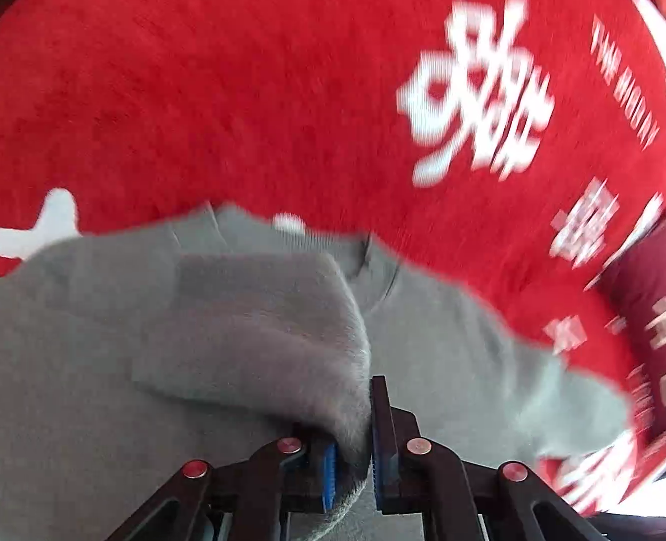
Quick one: point (x=120, y=294) or point (x=406, y=440), which is farther out from the camera? point (x=120, y=294)
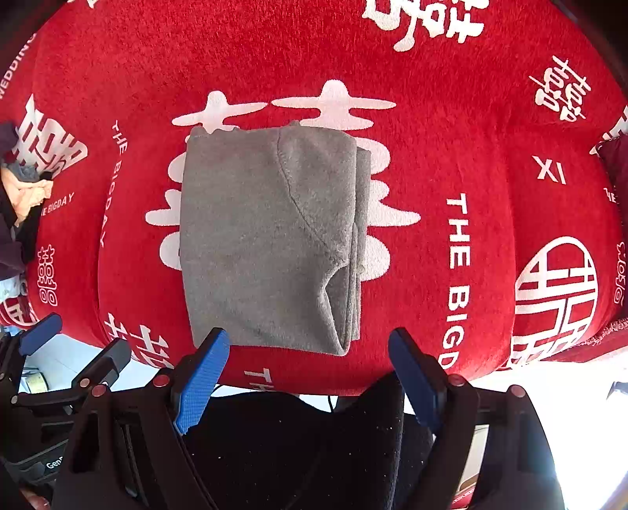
Quick one: point (x=111, y=284) or point (x=444, y=148), which is farther out from the camera? point (x=111, y=284)
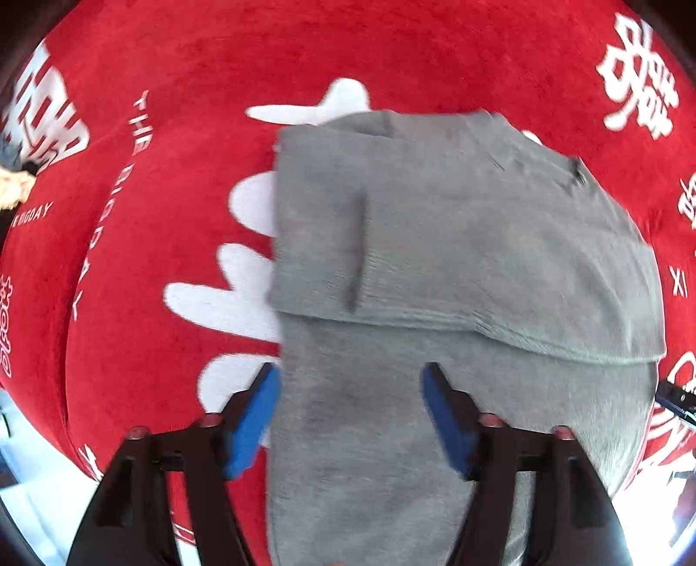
Quick one: point (x=211, y=87) or point (x=426, y=431), which is farther out from the camera? point (x=211, y=87)
